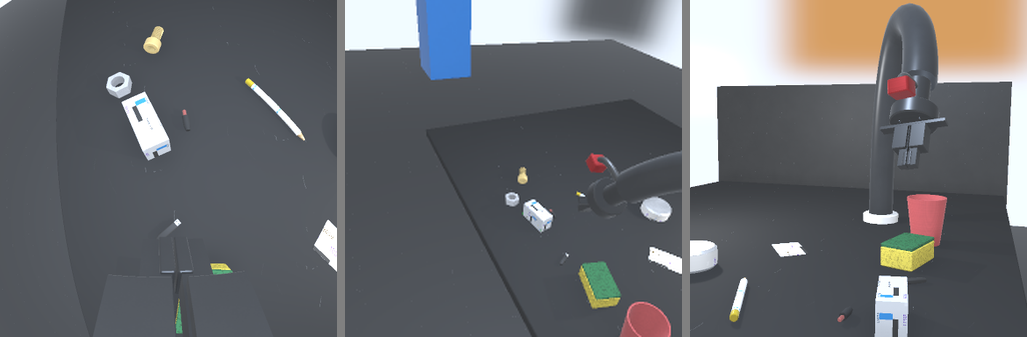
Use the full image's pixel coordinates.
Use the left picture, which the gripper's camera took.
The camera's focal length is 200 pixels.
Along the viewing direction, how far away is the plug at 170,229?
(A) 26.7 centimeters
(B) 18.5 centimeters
(A) 26.7 centimeters
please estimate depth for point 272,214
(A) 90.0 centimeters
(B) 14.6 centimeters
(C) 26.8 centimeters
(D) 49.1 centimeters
(C) 26.8 centimeters
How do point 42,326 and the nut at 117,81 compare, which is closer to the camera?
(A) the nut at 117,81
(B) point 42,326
(A) the nut at 117,81
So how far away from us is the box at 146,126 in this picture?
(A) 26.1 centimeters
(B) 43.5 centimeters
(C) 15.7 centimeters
(A) 26.1 centimeters
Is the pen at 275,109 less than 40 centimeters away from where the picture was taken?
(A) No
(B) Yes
(B) Yes
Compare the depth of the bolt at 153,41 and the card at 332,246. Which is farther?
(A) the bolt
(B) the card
(A) the bolt
